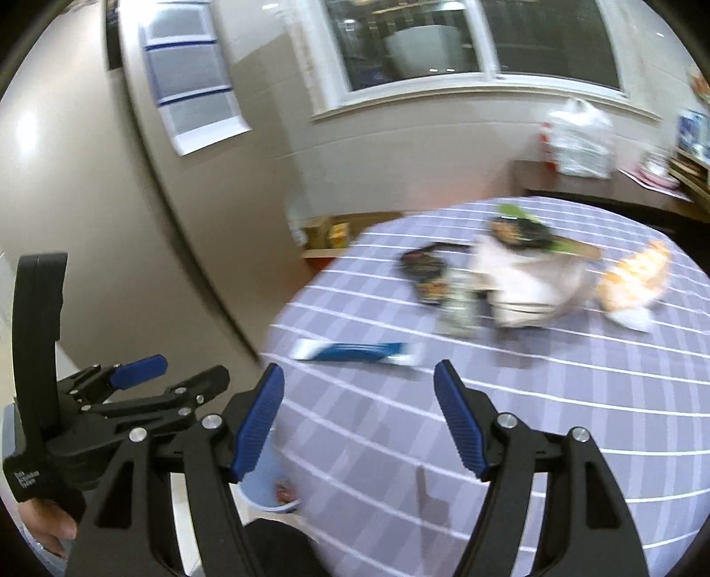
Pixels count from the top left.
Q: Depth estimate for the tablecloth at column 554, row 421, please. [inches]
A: about 5.2 inches
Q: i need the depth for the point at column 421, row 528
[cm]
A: about 11.2 centimeters
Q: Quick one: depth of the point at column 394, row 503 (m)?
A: about 0.130 meters
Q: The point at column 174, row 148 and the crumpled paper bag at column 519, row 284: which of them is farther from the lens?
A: the point at column 174, row 148
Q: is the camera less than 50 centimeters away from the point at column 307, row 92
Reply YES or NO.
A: NO
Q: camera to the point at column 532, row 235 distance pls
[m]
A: about 0.241 meters
